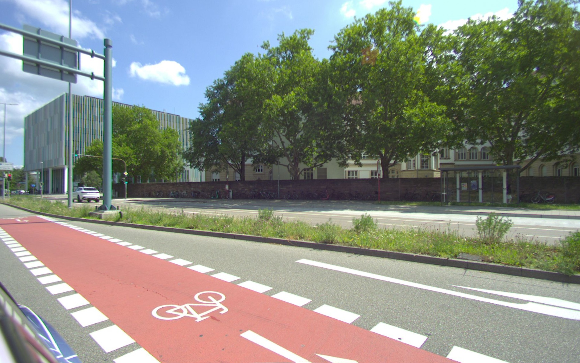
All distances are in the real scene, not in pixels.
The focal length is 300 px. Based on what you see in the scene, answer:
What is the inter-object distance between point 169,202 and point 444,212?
30719mm

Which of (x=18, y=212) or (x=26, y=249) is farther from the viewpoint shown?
(x=18, y=212)

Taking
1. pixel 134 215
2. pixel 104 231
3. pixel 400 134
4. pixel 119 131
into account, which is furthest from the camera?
pixel 119 131

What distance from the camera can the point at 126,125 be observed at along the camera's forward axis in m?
51.5

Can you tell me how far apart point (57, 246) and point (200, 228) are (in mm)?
3539

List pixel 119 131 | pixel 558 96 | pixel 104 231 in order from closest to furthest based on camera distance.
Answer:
pixel 104 231, pixel 558 96, pixel 119 131

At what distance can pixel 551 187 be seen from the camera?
25.5 metres

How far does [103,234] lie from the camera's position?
9150mm

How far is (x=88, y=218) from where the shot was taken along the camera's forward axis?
12542 mm

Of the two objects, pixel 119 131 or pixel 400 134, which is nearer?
pixel 400 134

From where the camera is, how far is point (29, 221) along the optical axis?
13.3 metres

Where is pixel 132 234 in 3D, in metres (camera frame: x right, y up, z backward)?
(-4.60, -1.58, -9.05)

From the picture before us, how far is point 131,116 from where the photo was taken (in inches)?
2030

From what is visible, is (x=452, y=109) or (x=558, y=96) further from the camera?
(x=558, y=96)

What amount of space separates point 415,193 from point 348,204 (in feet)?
25.5

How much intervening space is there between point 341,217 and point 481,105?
1448 centimetres

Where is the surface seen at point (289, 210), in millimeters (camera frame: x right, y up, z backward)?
(342, -2226, -23392)

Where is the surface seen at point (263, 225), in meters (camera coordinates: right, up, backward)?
(-0.63, -1.22, -8.48)

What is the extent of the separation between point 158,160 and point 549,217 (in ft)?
194

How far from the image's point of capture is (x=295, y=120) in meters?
26.6

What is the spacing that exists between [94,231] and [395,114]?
27.6 m

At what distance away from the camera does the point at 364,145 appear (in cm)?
2631

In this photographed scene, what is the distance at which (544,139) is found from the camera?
26.7 metres
